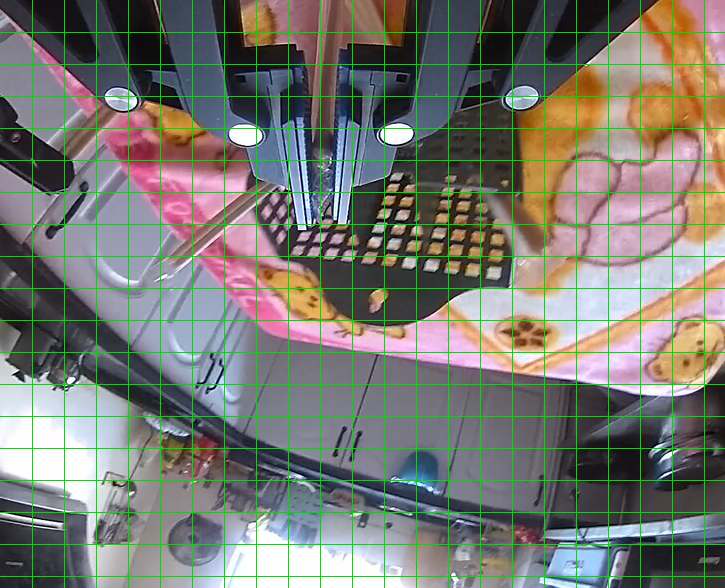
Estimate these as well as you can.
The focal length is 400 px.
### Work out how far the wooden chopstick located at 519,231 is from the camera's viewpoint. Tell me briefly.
I'd say 6 inches.

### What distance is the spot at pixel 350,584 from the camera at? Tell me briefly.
Estimated at 66 inches.

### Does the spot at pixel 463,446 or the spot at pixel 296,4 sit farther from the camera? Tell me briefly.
My answer is the spot at pixel 463,446.

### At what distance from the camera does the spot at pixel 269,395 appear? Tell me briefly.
Depth: 62 inches.

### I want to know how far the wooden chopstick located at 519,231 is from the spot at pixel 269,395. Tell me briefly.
I'd say 61 inches.

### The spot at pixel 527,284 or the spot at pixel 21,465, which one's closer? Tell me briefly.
The spot at pixel 527,284 is closer to the camera.

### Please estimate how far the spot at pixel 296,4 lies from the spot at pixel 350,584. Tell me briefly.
I'd say 88 inches.

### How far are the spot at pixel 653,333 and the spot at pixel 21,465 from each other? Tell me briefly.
roughly 69 inches

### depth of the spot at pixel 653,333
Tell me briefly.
Roughly 16 inches from the viewpoint.

